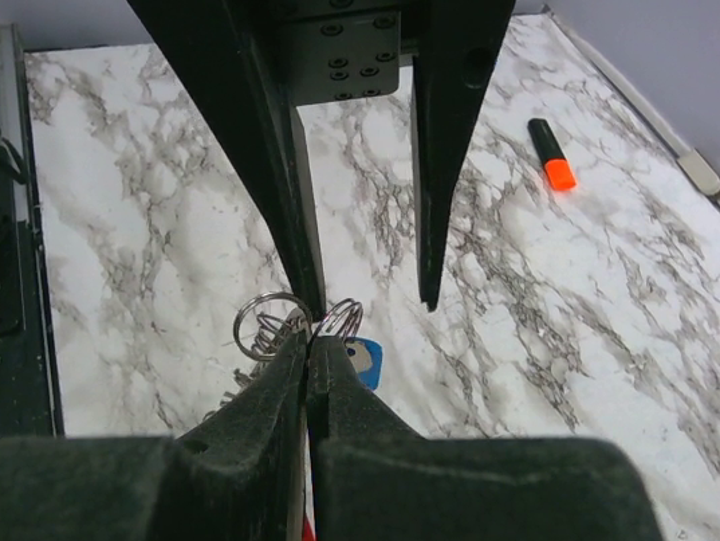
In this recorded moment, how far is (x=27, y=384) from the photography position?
1.223 feet

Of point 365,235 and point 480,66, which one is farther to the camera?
point 365,235

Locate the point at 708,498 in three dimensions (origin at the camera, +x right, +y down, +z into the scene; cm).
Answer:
(27.9, 18.3, 42.9)

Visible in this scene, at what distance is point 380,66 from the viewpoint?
169mm

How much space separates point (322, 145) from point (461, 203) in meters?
0.16

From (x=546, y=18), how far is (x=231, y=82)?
0.81m

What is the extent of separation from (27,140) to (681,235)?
68.7 centimetres

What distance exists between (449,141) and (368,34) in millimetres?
42

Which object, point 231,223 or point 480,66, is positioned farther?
point 231,223

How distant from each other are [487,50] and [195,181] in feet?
1.40

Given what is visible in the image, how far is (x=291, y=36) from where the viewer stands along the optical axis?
0.489 feet

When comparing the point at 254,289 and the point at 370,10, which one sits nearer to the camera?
the point at 370,10

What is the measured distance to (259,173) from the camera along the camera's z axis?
0.460ft

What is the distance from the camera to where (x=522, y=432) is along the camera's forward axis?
16.96 inches

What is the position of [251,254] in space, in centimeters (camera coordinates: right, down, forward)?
(-9.8, -1.4, 47.1)

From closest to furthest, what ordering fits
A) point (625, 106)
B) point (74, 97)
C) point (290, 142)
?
point (290, 142) < point (74, 97) < point (625, 106)

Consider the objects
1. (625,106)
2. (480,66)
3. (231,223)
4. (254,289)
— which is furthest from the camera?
(625,106)

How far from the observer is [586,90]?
709 mm

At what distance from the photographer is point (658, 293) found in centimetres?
53.8

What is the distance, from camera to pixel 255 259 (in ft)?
1.54

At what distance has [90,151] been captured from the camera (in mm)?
500

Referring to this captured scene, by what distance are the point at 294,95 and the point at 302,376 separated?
11.0cm

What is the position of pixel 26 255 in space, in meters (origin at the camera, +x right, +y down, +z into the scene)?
(-0.279, -0.012, 0.425)
